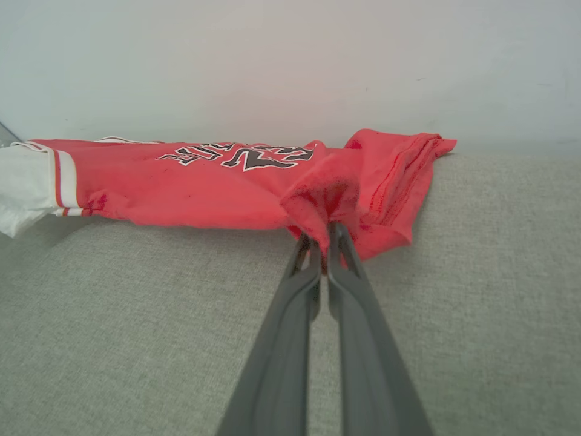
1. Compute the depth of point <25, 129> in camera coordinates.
80.1 cm
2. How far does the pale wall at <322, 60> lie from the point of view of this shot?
38.4 cm
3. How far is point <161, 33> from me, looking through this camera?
43.5 cm
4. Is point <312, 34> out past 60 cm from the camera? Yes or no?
No
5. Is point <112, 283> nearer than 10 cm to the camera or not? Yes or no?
No
